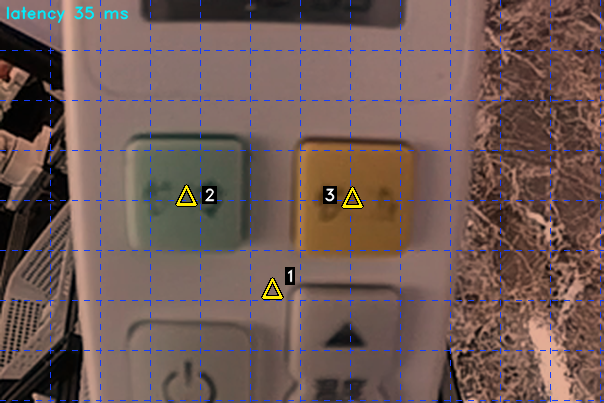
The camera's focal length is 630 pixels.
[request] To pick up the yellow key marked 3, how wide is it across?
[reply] 10 mm
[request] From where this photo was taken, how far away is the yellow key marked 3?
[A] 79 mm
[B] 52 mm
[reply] B
